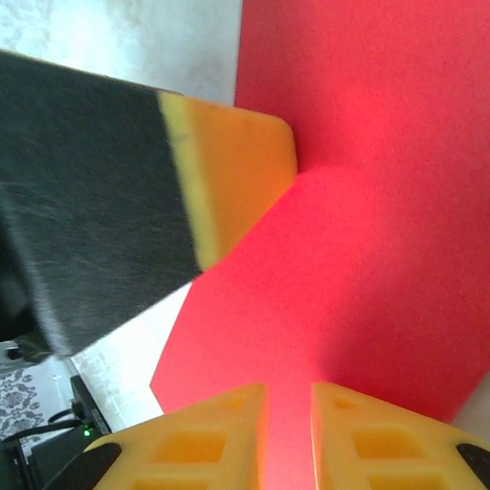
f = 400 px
Horizontally, the paper near (x=421, y=203) is offset from the gripper to the right.
Measured along the approach axis, the fingertips are short of the paper near (x=421, y=203) by 0.7 centimeters.
In image space, the end effector points at the paper near (x=421, y=203) after moving up.
